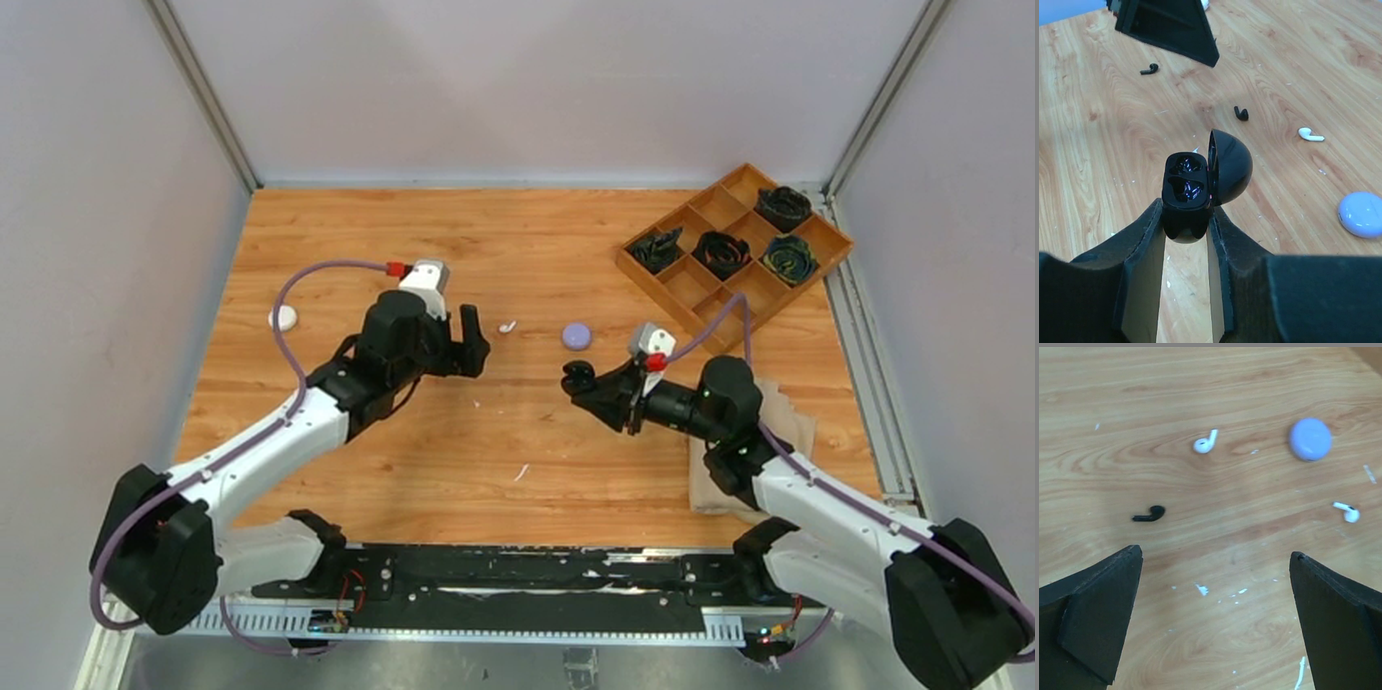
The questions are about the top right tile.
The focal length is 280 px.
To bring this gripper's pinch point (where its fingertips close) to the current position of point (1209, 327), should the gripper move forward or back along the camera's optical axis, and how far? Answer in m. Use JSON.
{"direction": "forward", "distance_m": 0.102}

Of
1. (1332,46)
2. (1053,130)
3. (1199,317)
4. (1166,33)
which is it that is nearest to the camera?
(1166,33)

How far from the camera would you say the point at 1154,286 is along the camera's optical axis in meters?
0.102

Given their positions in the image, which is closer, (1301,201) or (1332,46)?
(1301,201)

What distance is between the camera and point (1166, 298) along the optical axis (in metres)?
0.266

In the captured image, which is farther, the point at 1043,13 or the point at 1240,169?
the point at 1043,13

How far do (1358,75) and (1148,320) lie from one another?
47.1 cm

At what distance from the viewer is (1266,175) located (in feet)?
1.118

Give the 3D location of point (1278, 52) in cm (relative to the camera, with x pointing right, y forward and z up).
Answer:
(11.7, 48.0, 20.5)

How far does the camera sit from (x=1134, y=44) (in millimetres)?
521

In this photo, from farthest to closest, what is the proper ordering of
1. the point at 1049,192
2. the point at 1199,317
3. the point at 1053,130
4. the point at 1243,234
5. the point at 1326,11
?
1. the point at 1326,11
2. the point at 1053,130
3. the point at 1049,192
4. the point at 1199,317
5. the point at 1243,234

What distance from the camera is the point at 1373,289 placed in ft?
0.106

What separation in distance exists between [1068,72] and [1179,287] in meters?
0.423

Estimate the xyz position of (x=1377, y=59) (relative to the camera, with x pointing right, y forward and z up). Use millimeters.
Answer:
(271, 455, 181)

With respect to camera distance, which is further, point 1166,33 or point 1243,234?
point 1166,33

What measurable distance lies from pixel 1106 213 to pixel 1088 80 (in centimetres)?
26.6

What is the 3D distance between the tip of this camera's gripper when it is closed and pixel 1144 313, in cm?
7.0

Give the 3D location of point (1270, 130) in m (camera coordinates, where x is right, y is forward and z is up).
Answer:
(0.082, 0.381, 0.056)

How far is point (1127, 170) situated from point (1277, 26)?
1.316ft

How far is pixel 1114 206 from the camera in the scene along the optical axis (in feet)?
1.067

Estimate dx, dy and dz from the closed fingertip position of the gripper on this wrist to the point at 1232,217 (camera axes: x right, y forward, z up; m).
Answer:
(0.037, 0.162, -0.033)

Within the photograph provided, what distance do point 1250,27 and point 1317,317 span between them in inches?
22.91

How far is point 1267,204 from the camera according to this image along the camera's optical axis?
31.8 cm

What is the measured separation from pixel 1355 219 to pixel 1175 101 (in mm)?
290

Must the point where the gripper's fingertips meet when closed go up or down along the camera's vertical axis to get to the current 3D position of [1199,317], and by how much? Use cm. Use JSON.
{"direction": "down", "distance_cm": 11.6}

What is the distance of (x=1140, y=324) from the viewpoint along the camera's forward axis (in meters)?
0.079

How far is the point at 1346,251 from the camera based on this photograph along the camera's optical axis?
0.284 metres
